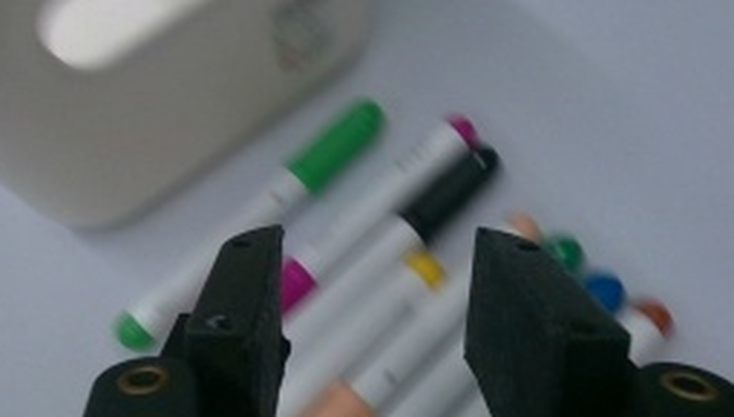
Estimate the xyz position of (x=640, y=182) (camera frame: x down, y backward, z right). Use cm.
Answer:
(-1.0, -24.9, 10.4)

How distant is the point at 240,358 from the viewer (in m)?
0.07

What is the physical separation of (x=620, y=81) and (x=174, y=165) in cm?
18.7

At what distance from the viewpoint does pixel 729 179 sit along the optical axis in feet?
0.81

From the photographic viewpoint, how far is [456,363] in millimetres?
207

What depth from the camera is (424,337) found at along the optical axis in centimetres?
21.2

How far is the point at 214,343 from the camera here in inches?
2.82

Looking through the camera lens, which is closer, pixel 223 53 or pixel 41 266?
pixel 223 53

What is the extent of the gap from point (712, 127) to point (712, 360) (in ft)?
0.31

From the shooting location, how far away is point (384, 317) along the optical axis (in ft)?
0.71

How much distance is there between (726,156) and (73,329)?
0.856 ft

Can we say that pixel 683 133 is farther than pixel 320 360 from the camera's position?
Yes

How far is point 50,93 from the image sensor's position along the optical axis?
0.18 meters

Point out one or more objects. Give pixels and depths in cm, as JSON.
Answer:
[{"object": "markers", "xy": [384, 266], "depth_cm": 22.5}]

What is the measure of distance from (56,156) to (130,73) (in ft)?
0.13

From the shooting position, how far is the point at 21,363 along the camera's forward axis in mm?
228

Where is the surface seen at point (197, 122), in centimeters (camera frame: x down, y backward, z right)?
(-3.2, -23.0, -6.4)

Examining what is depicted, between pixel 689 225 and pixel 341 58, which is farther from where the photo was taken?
pixel 341 58
